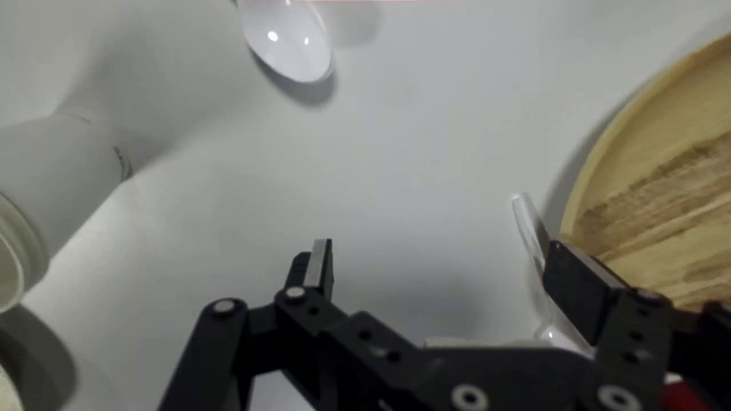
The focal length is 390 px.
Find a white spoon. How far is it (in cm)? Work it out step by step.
Pixel: (285, 35)
Edges: (247, 41), (329, 41)
Apparent size = 329 - 247 = 82 px
Real size ~ 4.1 cm
Distance = focal length * real size / apparent size = 390 * 4.1 / 82 = 19.5 cm
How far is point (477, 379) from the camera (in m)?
0.076
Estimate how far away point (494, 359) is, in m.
0.085
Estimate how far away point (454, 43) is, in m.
0.208
